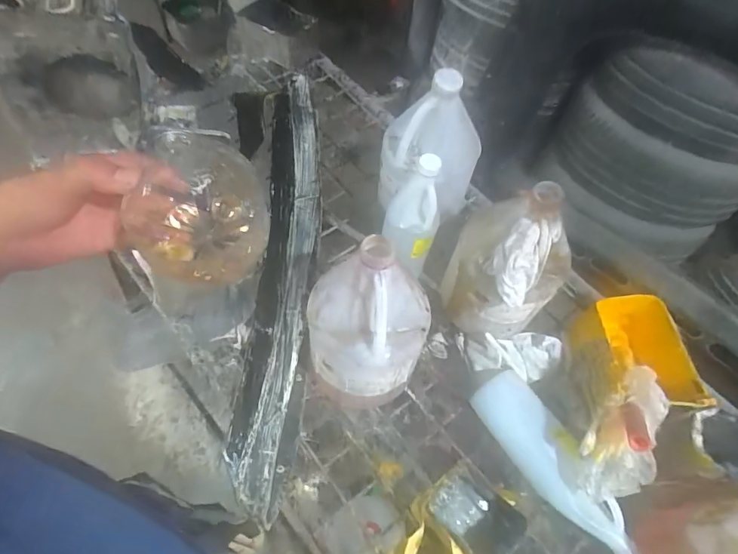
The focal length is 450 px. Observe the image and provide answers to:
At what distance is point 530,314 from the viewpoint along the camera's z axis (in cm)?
65.5

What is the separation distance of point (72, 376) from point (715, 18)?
1997mm

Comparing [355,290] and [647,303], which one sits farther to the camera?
[647,303]

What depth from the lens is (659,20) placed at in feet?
3.84

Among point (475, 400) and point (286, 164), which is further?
point (286, 164)

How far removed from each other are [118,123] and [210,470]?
983mm

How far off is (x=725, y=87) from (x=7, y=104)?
154.5 cm

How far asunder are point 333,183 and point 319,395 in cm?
42.7

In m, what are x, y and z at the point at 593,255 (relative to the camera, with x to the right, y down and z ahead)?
(0.697, -0.067, 1.408)

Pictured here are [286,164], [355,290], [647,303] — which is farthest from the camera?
[286,164]

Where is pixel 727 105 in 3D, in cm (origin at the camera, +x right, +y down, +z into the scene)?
(94.5, -45.3, 119.7)

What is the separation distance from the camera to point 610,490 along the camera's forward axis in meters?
0.53

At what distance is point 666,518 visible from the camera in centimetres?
54.0

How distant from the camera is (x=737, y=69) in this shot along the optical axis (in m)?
1.14

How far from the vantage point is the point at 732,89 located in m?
1.17

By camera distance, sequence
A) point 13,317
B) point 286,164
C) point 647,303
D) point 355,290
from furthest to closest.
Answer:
point 13,317
point 286,164
point 647,303
point 355,290

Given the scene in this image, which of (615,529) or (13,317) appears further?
(13,317)

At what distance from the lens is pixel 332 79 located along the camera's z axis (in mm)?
1004

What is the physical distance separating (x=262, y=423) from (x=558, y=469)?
15.25 inches

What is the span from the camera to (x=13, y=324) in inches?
57.48

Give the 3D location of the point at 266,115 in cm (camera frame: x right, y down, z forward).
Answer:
(-20.4, -32.4, 90.7)

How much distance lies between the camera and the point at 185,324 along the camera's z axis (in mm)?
718

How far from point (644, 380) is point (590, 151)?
1.30 m
